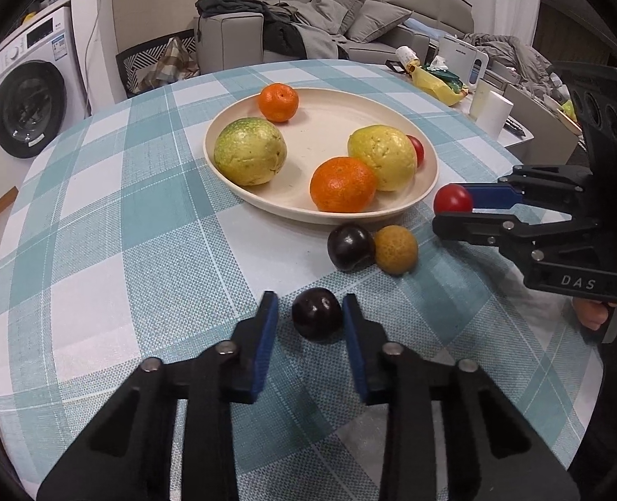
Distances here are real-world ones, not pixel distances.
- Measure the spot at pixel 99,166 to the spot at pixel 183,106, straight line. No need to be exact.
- About 6 in.
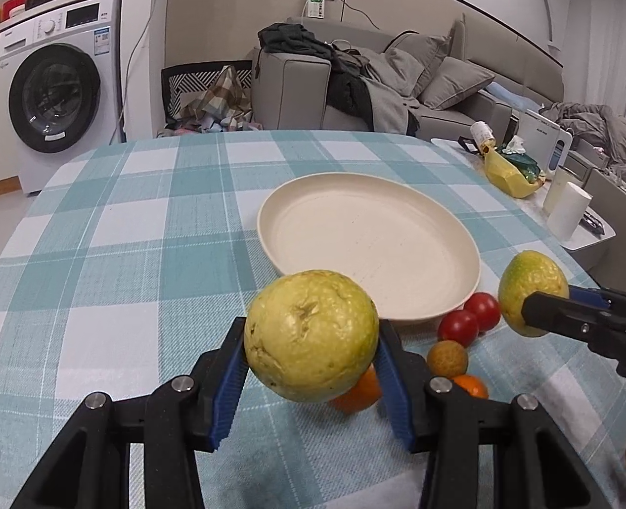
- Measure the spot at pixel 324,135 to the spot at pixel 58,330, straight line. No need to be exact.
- About 22 in.
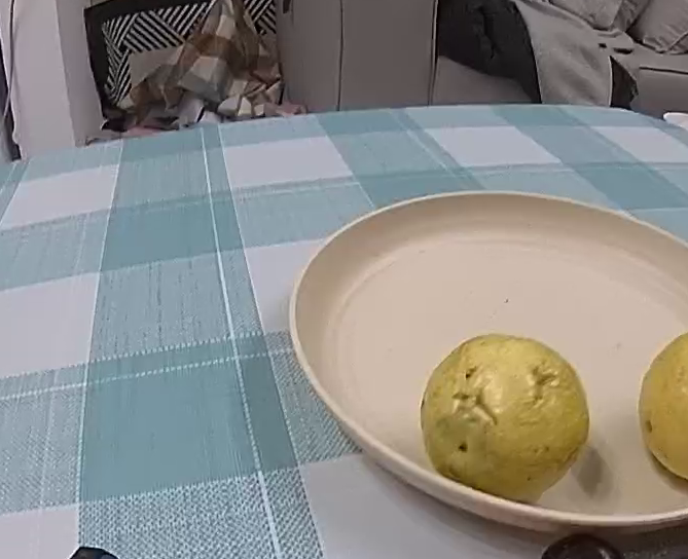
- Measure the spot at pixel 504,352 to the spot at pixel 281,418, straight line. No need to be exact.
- About 4 in.
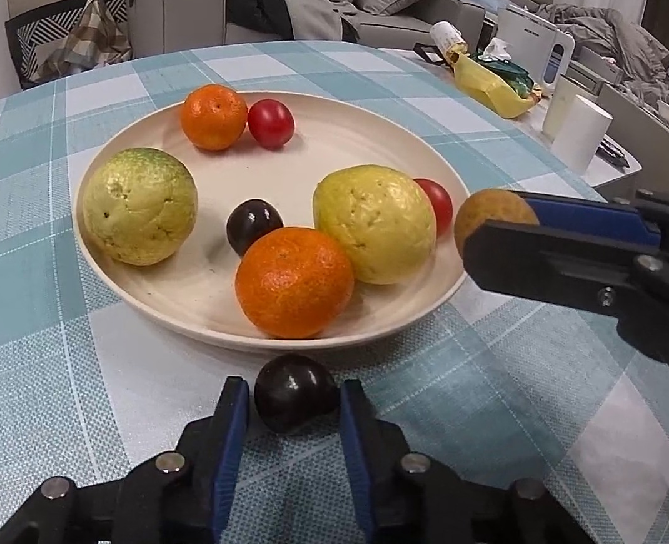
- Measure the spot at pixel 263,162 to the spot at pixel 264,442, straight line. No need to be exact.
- About 7 in.
